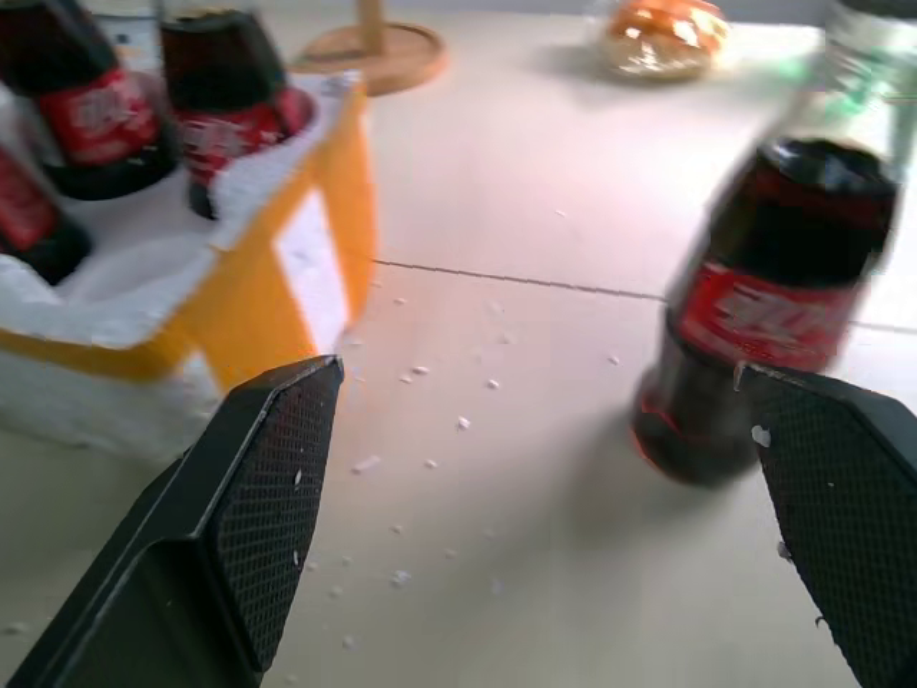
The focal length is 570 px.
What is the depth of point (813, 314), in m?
0.164
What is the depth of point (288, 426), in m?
0.077
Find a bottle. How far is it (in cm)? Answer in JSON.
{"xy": [768, 290], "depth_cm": 16.3}
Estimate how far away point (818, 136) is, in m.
0.148
